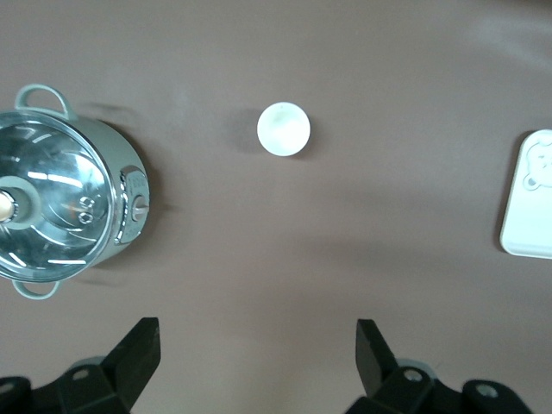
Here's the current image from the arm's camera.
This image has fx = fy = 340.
(1) How far to the side of the end effector does the cup seen at x=283, y=128 lie?
Solution: 17 mm to the right
(2) How far away does the cup seen at x=283, y=128 sit from the point where this was shot?
Solution: 516 mm
(3) wrist cam: the cup seen at x=283, y=128 above or below the jaws' center line, how far
Solution: 157 mm up
